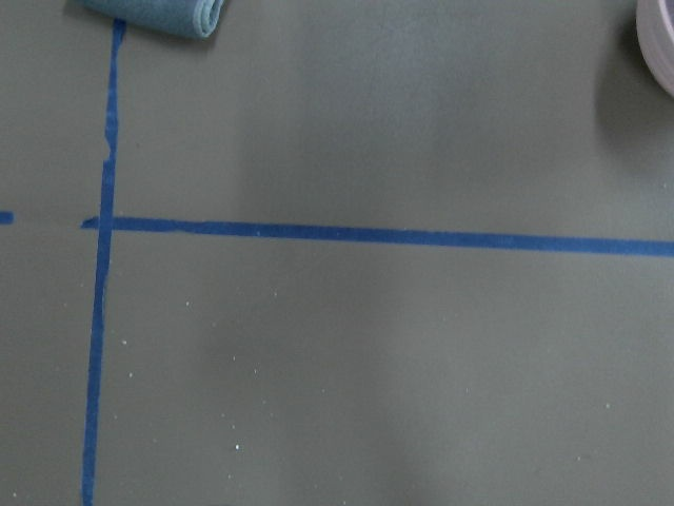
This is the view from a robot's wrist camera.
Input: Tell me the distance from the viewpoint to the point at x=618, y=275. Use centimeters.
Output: 31.8 cm
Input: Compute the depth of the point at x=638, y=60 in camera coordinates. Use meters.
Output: 0.319 m
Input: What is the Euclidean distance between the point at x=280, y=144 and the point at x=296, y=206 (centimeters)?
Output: 4.4 cm
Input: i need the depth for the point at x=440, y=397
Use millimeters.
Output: 327 mm
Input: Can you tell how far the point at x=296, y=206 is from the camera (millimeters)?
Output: 339 mm
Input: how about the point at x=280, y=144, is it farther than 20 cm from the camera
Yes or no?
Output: Yes
